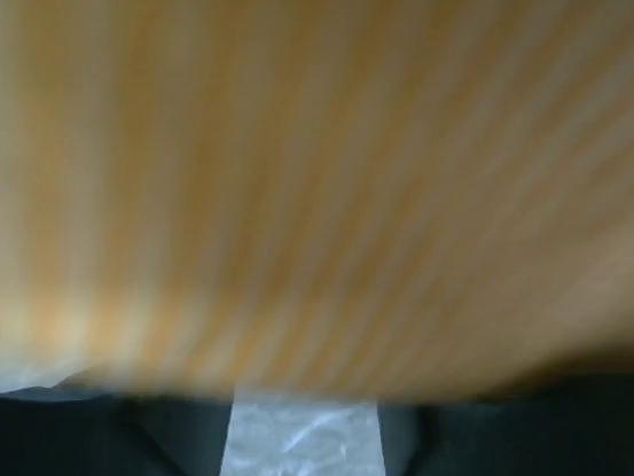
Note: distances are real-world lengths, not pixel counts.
[INFO] spatial distance pixel [302, 455] to pixel [265, 422]: 3.4 centimeters
[INFO] more distant of pixel [151, 467] / pixel [302, 455]: pixel [302, 455]
[INFO] nearer item, pixel [126, 411] vs pixel [349, 416]: pixel [126, 411]
[INFO] pixel [265, 422] distance from lens: 24.9 centimeters
